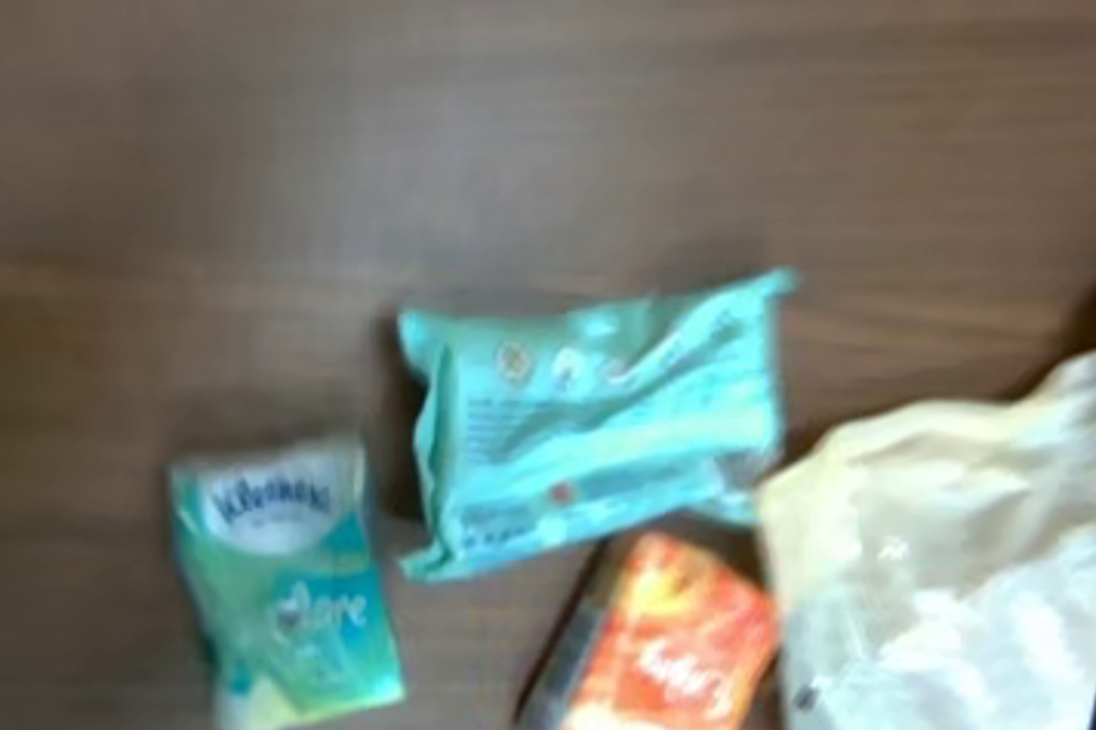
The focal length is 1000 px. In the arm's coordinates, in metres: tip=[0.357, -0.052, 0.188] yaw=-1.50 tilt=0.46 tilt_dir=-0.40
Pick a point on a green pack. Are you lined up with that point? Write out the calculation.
Green pack: pixel (272, 509)
Going straight down, the gripper lands at: (316, 413)
Offset right in the picture ≈ -0.014 m
Offset up in the picture ≈ -0.021 m
Picture right, in the arm's axes = (cos(yaw), sin(yaw)) = (cos(-1.50), sin(-1.50)) = (0.071, -0.997)
Picture up, in the arm's axes = (-sin(yaw), cos(yaw)) = (0.997, 0.071)
Move = offset right × picture right + offset up × picture up = -0.014 × (0.071, -0.997) + (-0.021) × (0.997, 0.071) = (-0.022, 0.012) m
Target = tip + move = (0.357, -0.052) + (-0.022, 0.012) = (0.335, -0.040) m
Distance to move = √((-0.022)² + 0.012²) = 0.025 m
Lined up (within 0.02 m)? 0.025 ≥ 0.02, so no
